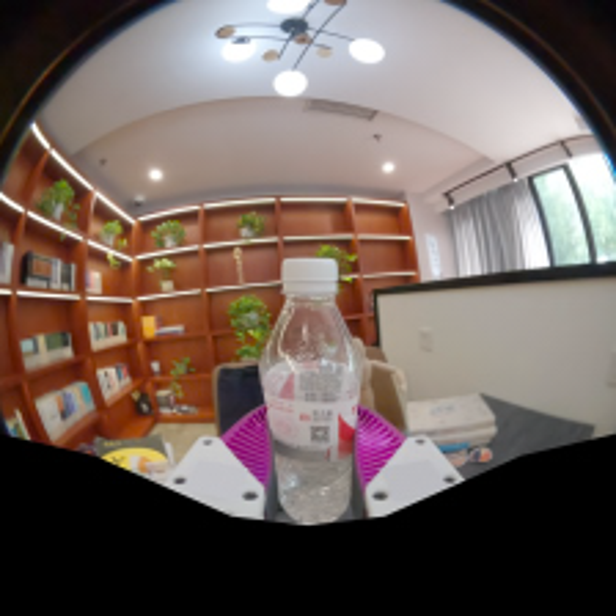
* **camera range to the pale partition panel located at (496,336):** 0.602 meters.
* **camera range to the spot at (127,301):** 1.897 meters.
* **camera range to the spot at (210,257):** 2.307 meters.
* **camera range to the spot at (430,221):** 2.590 meters.
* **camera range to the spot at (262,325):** 2.184 meters.
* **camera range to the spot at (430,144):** 1.524 meters.
